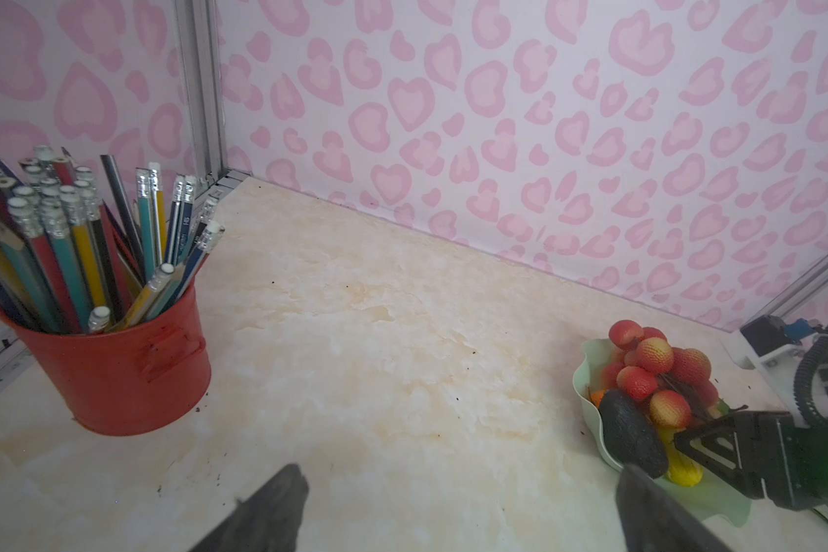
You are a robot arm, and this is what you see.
From the viewpoint of this photo, the red cup at (130, 378) is 23 centimetres away.
The off-center distance of the red cup at (130, 378) from the gripper centerline is 22 centimetres to the left.
